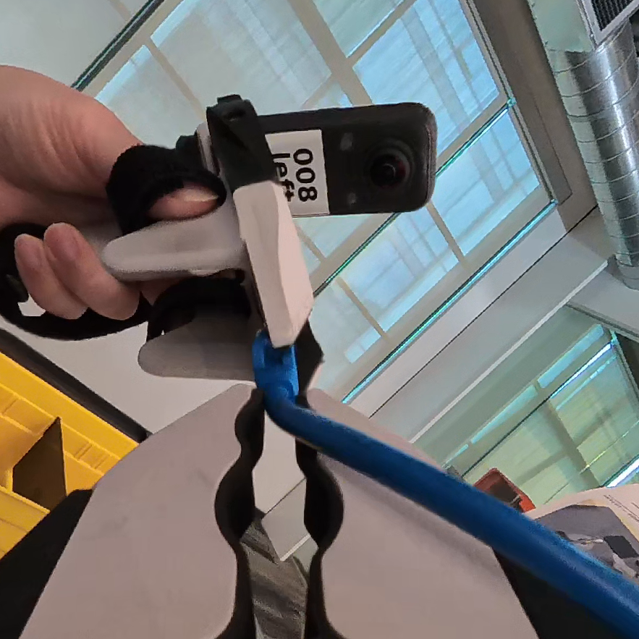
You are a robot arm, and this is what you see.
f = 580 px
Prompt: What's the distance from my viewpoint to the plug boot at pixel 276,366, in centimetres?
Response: 15.0 cm

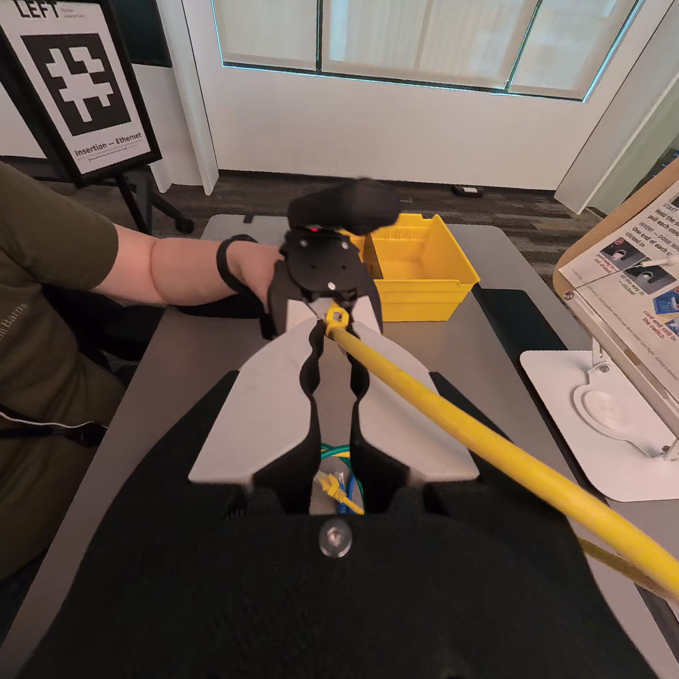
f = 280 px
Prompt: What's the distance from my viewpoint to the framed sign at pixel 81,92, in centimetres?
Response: 60.0 cm

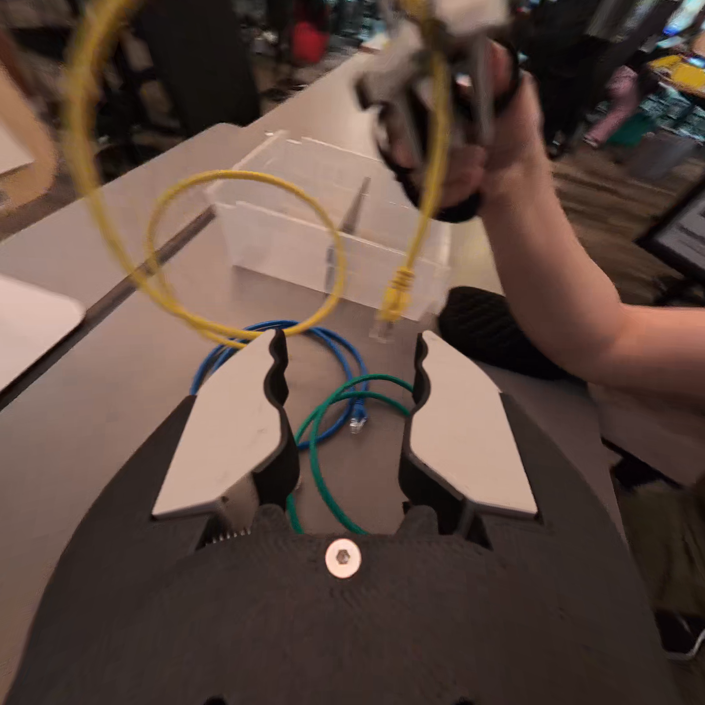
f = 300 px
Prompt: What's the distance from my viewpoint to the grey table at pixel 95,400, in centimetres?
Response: 27.3 cm

